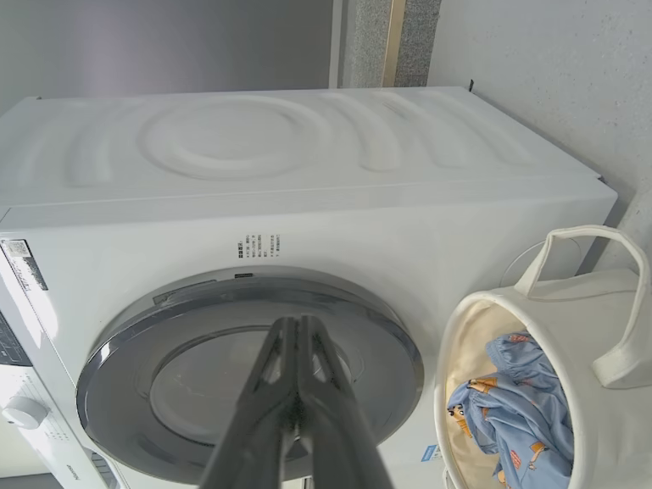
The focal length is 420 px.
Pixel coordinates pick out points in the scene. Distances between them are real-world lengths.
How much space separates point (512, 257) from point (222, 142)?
0.412 metres

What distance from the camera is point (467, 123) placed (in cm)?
68.6

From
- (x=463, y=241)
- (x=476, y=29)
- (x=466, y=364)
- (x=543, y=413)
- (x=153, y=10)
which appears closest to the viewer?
(x=543, y=413)

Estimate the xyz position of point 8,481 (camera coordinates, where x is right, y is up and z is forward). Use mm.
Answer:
(-1490, -1113, 1761)

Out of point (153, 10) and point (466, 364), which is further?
point (153, 10)

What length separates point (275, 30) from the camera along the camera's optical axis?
45.96 inches

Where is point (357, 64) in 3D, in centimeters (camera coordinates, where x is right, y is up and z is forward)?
(7.7, 46.6, 111.3)

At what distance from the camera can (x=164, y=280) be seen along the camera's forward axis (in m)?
0.455

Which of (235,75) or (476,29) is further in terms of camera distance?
(235,75)

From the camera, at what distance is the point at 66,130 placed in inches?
23.03

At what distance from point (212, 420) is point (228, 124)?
1.514 ft

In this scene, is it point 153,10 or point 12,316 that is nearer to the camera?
point 12,316

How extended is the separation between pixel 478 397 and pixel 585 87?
446 mm

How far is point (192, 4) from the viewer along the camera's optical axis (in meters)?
1.093

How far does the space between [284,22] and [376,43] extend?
0.997 feet

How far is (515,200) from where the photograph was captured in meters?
0.495

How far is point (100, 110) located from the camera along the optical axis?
65.2cm

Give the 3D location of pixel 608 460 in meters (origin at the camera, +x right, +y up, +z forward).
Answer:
(0.236, -0.181, 0.349)

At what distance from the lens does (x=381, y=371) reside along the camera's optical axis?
580 millimetres

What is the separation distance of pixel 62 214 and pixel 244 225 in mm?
188

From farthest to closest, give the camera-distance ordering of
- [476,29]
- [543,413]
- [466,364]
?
[476,29], [466,364], [543,413]

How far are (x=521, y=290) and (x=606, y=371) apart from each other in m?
0.122

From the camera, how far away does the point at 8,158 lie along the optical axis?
50.9 centimetres
